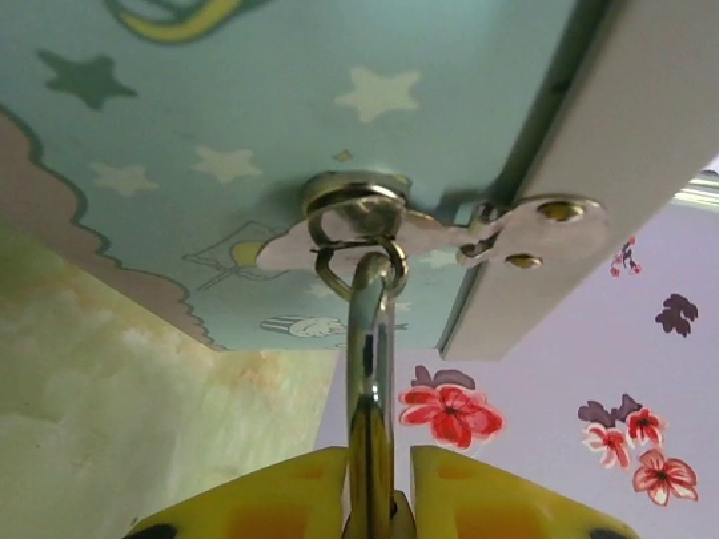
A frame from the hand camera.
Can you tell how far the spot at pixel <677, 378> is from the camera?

607 millimetres

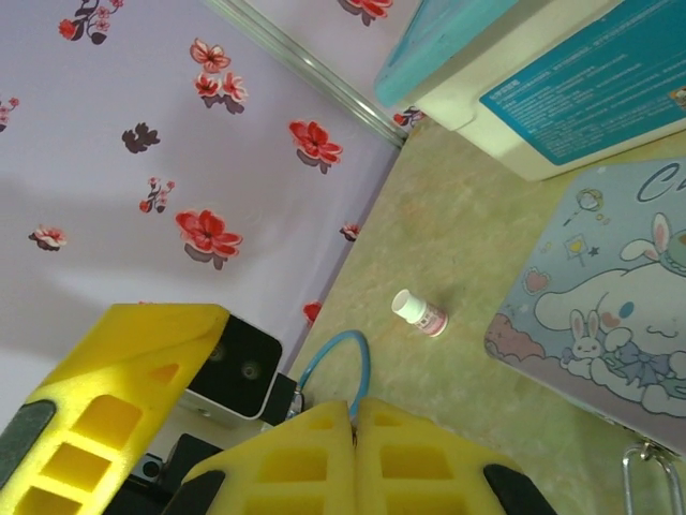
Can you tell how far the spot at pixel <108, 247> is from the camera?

655 millimetres

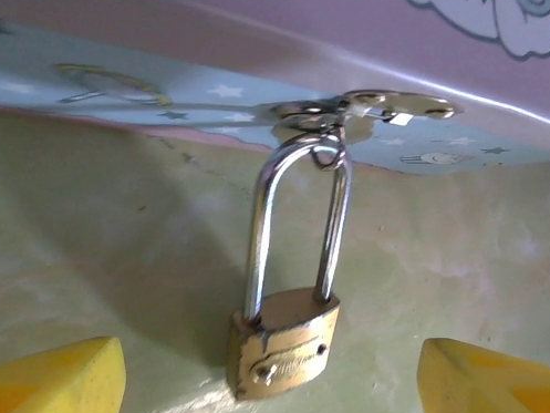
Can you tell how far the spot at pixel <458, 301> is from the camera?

175 millimetres

